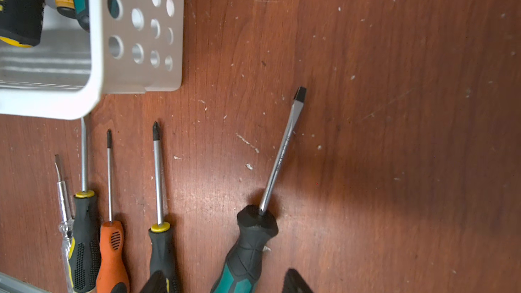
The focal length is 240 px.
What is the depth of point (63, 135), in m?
0.217
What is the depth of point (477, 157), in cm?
12.5
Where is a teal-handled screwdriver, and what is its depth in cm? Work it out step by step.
Pixel: (239, 278)
Edges: (238, 212), (276, 224)
Apparent span = √((276 - 238)² + (224 - 212)²) = 40 px
True span ≈ 2.5 cm
Distance from the camera = focal length × true span / apparent span = 240 × 2.5 / 40 = 15.0 cm
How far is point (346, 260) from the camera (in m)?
0.153
